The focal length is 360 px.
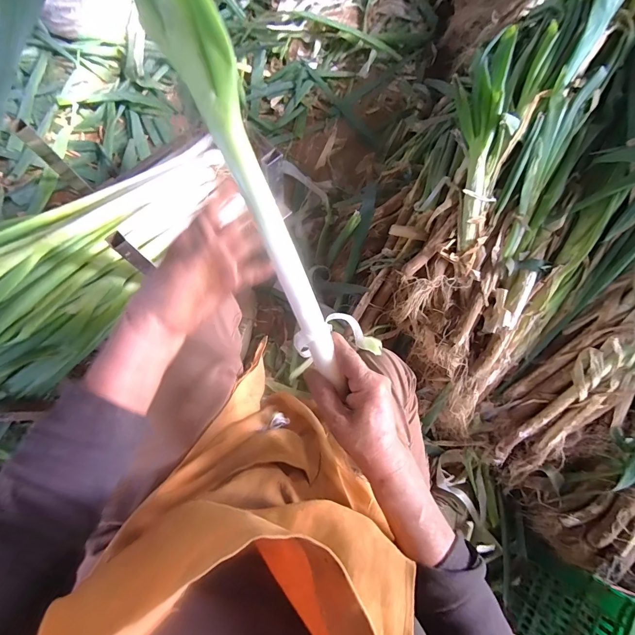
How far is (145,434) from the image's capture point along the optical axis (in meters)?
0.415

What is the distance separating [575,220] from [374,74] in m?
0.831

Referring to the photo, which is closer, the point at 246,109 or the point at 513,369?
the point at 513,369

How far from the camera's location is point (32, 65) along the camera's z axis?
3.627 feet

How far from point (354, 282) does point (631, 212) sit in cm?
54.3

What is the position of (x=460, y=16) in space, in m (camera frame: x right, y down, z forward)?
(0.440, -0.922, 1.096)

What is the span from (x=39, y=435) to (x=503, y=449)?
2.531ft

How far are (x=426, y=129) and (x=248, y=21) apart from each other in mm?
705

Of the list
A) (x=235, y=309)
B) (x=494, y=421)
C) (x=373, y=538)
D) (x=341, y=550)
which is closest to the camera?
(x=341, y=550)

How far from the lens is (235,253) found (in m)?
0.366

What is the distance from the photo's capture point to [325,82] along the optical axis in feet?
3.817

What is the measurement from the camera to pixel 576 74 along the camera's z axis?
0.680 meters

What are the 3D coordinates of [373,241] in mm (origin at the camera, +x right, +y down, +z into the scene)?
(129, -177, 832)

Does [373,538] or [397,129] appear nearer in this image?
[373,538]

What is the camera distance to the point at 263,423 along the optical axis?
487 mm

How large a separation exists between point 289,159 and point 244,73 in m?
0.340

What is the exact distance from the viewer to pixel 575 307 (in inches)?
28.27

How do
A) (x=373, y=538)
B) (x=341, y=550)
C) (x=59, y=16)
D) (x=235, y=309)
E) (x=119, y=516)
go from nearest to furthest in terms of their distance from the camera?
1. (x=341, y=550)
2. (x=373, y=538)
3. (x=119, y=516)
4. (x=235, y=309)
5. (x=59, y=16)

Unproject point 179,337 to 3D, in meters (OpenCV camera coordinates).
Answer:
(-0.134, 0.020, 0.347)

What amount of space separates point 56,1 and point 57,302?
1.028m

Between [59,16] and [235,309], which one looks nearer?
[235,309]

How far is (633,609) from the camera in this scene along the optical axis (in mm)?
572

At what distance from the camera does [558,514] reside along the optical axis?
721 mm
